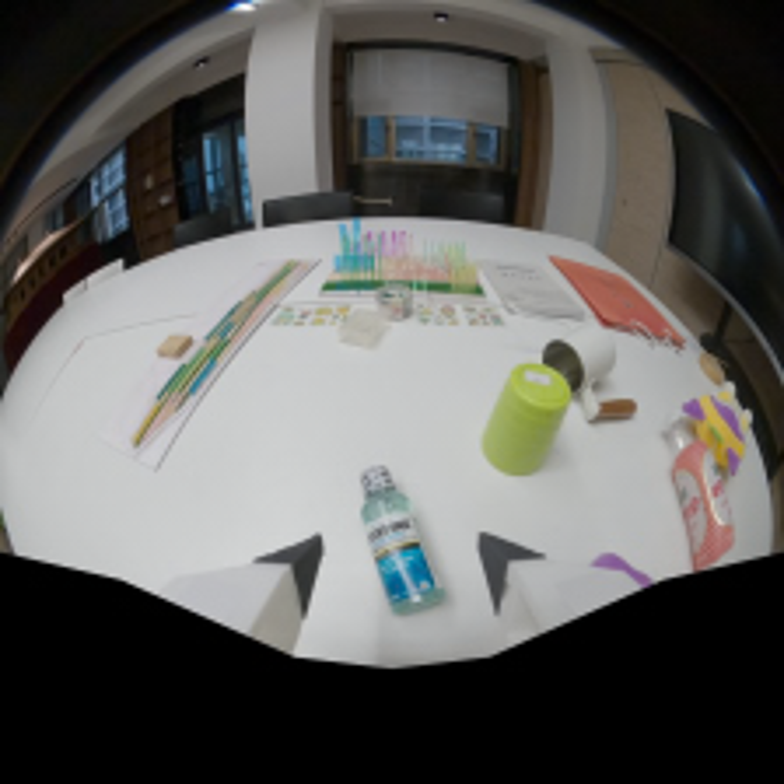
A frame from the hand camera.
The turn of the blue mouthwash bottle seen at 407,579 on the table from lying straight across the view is 72 degrees.
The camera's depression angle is 44 degrees.
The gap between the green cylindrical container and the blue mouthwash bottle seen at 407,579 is 9.5 centimeters.
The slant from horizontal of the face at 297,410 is 0 degrees.
